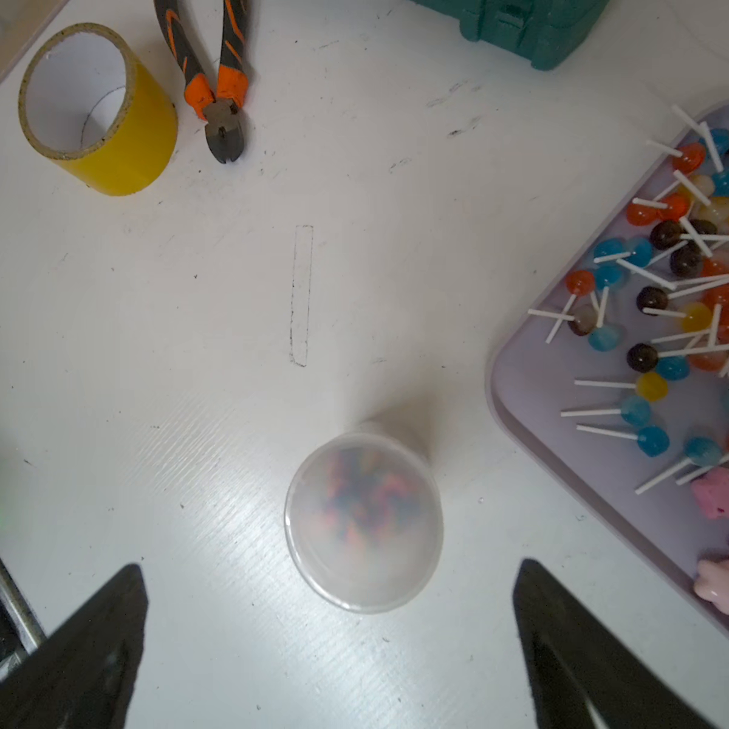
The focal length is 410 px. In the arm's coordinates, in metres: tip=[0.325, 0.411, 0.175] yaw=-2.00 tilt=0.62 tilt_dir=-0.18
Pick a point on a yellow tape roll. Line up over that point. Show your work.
Yellow tape roll: at (97, 112)
Spot straight below the gripper: (345, 535)
Gap right in the picture ≈ -0.196 m
Gap up in the picture ≈ 0.245 m
Picture right, in the arm's axes = (cos(yaw), sin(yaw)) = (cos(-2.00), sin(-2.00)) = (-0.416, -0.909)
Picture up, in the arm's axes = (-sin(yaw), cos(yaw)) = (0.909, -0.416)
Move = gap right * picture right + gap up * picture up = -0.196 * (-0.416, -0.909) + 0.245 * (0.909, -0.416) = (0.304, 0.076) m
Target = tip + move = (0.325, 0.411) + (0.304, 0.076) = (0.629, 0.487) m
Length of the move = sqrt(0.304^2 + 0.076^2) = 0.313 m
Lined up before moving (within 0.02 m)? 0.313 >= 0.02, so no
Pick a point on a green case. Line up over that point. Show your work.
Green case: at (538, 28)
Spot straight below the gripper: (345, 535)
Gap right in the picture ≈ 0.100 m
Gap up in the picture ≈ 0.236 m
Picture right, in the arm's axes = (cos(yaw), sin(yaw)) = (cos(-2.00), sin(-2.00)) = (-0.416, -0.909)
Picture up, in the arm's axes = (-sin(yaw), cos(yaw)) = (0.909, -0.416)
Move = gap right * picture right + gap up * picture up = 0.100 * (-0.416, -0.909) + 0.236 * (0.909, -0.416) = (0.173, -0.189) m
Target = tip + move = (0.325, 0.411) + (0.173, -0.189) = (0.498, 0.222) m
Length of the move = sqrt(0.173^2 + (-0.189)^2) = 0.256 m
Lined up before moving (within 0.02 m)? 0.256 >= 0.02, so no
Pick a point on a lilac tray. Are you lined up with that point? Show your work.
Lilac tray: at (603, 466)
Spot straight below the gripper: (345, 535)
Gap right in the picture ≈ 0.130 m
Gap up in the picture ≈ 0.012 m
Picture right, in the arm's axes = (cos(yaw), sin(yaw)) = (cos(-2.00), sin(-2.00)) = (-0.416, -0.909)
Picture up, in the arm's axes = (-sin(yaw), cos(yaw)) = (0.909, -0.416)
Move = gap right * picture right + gap up * picture up = 0.130 * (-0.416, -0.909) + 0.012 * (0.909, -0.416) = (-0.043, -0.123) m
Target = tip + move = (0.325, 0.411) + (-0.043, -0.123) = (0.282, 0.288) m
Length of the move = sqrt((-0.043)^2 + (-0.123)^2) = 0.130 m
Lined up (within 0.02 m)? 0.130 >= 0.02, so no
